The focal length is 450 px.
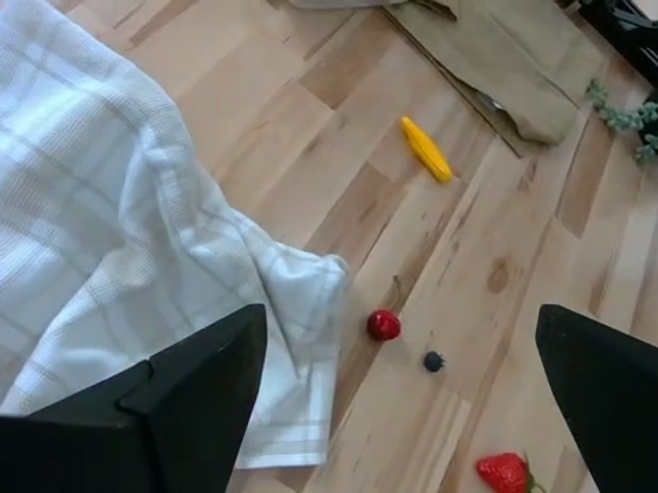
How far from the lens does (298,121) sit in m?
0.35

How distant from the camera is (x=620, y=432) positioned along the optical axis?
73mm

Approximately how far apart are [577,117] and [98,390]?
541 mm

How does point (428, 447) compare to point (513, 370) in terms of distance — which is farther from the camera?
point (513, 370)

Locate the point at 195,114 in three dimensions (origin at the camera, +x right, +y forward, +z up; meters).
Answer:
(-0.093, 0.324, 0.093)

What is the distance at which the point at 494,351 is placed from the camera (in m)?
0.35

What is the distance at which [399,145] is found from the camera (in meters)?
0.38

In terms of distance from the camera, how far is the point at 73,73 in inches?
9.86

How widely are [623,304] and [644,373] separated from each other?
425mm

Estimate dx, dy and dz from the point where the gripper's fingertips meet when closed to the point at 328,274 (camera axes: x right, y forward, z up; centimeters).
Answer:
(-2.0, 16.1, 0.3)

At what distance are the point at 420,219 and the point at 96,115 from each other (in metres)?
0.23

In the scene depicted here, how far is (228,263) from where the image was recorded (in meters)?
0.25

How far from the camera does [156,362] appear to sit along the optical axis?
0.08 meters

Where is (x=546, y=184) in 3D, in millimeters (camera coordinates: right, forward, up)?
(218, 426, 63)

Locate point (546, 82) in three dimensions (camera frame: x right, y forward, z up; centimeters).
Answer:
(23.6, 46.2, 17.8)

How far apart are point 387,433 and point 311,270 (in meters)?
0.13

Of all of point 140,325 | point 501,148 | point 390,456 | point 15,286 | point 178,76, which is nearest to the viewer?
point 15,286

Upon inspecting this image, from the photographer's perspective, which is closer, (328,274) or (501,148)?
(328,274)

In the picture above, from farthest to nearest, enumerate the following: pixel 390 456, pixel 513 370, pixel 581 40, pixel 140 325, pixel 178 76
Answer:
pixel 581 40 → pixel 513 370 → pixel 178 76 → pixel 390 456 → pixel 140 325

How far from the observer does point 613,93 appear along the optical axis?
1.677 ft

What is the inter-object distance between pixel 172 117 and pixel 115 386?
0.20m

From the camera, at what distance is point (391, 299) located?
333mm

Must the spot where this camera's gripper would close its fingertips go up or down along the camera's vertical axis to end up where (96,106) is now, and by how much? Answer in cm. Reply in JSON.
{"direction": "up", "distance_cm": 9.0}

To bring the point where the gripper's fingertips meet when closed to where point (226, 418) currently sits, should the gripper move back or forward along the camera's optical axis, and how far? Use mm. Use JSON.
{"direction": "back", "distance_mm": 24}

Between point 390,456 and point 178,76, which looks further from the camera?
point 178,76

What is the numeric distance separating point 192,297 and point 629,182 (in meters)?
0.48

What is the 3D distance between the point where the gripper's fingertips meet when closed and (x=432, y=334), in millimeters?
241
